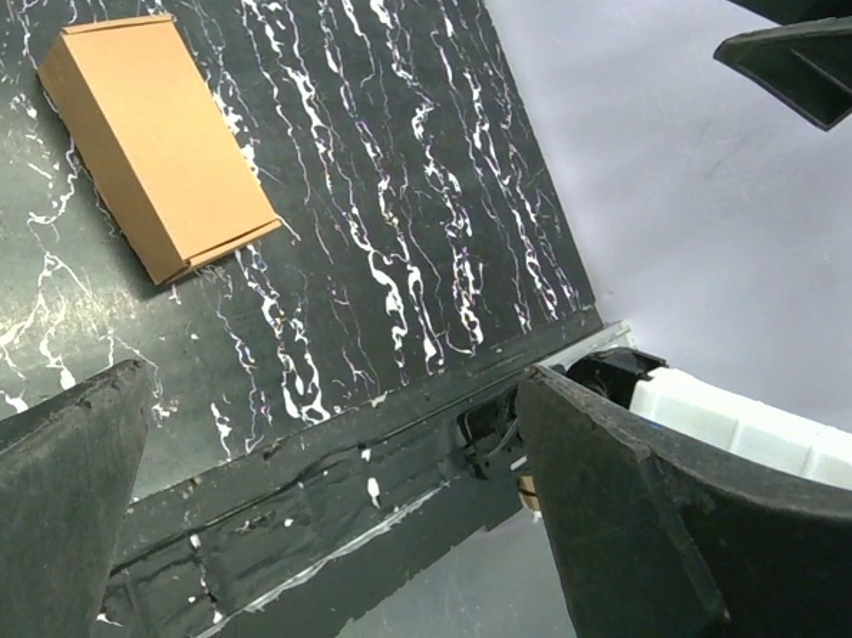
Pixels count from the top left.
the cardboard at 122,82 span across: 0.106 m
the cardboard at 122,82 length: 0.183 m
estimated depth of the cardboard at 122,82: 0.431 m
